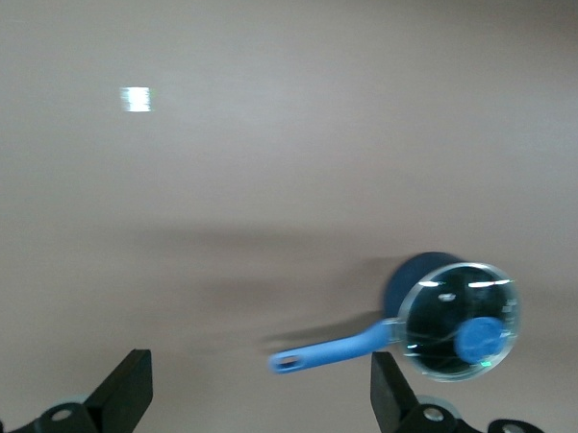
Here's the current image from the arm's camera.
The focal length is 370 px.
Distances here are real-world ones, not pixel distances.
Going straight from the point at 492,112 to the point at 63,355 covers 709 mm.
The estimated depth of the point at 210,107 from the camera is 493 mm.
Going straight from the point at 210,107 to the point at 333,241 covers 253 mm.
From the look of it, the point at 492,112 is 541 mm from the camera.
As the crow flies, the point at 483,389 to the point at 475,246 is 249 mm.
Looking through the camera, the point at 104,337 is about 524 mm away.
